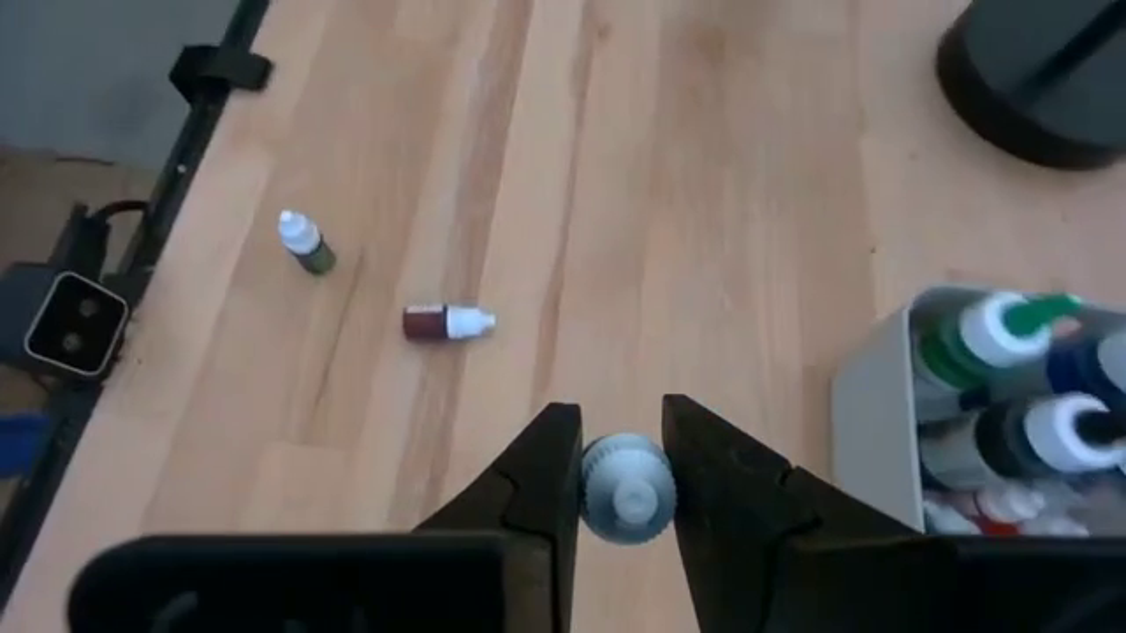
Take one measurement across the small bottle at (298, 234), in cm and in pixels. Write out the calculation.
Real span ≈ 4.2 cm
Endpoints: (280, 213), (330, 270)
Span in the image = sqrt((330 - 280)^2 + (270 - 213)^2) = 76 px
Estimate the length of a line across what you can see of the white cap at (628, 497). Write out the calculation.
Real span ≈ 1.7 cm
Endpoints: (628, 435), (628, 544)
Span in the image = 544 - 435 = 109 px
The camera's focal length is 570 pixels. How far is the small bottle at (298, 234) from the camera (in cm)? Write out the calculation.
Distance from the camera = focal length * real span / span in the image = 570 * 4.2 / 76 = 31.5 cm
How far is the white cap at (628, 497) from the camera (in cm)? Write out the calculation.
Distance from the camera = focal length * real span / span in the image = 570 * 1.7 / 109 = 8.9 cm
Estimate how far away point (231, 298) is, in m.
0.314
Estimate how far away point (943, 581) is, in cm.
3.6
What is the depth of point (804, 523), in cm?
6.1
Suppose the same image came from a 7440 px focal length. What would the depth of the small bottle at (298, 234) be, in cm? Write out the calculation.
Distance from the camera = focal length * real span / span in the image = 7440 * 4.2 / 76 = 411.2 cm
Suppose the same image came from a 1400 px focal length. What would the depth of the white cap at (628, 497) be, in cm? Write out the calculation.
Distance from the camera = focal length * real span / span in the image = 1400 * 1.7 / 109 = 21.8 cm
